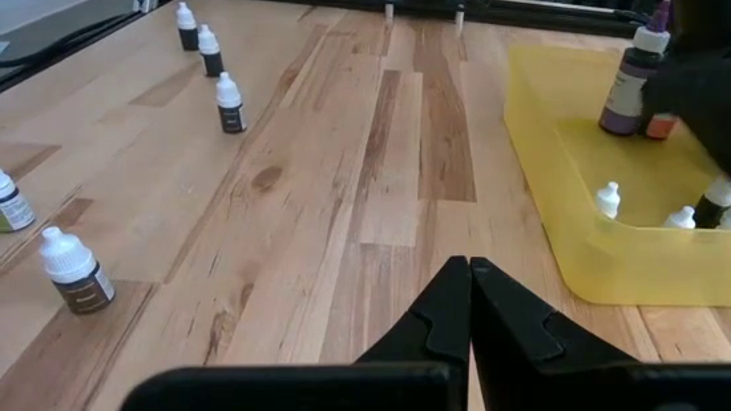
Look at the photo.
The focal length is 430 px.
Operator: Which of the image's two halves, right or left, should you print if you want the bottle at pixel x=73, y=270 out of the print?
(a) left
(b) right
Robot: (b) right
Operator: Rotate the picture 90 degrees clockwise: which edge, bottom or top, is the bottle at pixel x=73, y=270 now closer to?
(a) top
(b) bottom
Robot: (a) top
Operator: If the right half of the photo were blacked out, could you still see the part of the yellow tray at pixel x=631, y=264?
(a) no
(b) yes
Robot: (a) no
